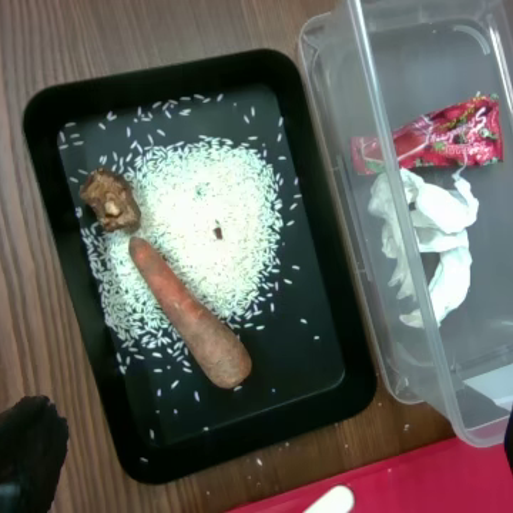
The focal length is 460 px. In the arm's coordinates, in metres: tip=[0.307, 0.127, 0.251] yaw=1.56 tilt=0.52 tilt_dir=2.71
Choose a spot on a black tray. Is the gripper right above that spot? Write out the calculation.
Black tray: at (311, 384)
Where the gripper would land: (207, 308)
Offset right in the picture ≈ 0.085 m
Offset up in the picture ≈ -0.063 m
Picture right, in the arm's axes = (cos(yaw), sin(yaw)) = (cos(1.56), sin(1.56)) = (0.011, 1.000)
Picture up, in the arm's axes = (-sin(yaw), cos(yaw)) = (-1.000, 0.011)
Move = offset right × picture right + offset up × picture up = 0.085 × (0.011, 1.000) + (-0.063) × (-1.000, 0.011) = (0.064, 0.084) m
Goal = tip + move = (0.307, 0.127) + (0.064, 0.084) = (0.371, 0.211) m
Length of the move = √(0.064² + 0.084²) = 0.106 m
Lined up (within 0.02 m)? 0.106 ≥ 0.02, so no
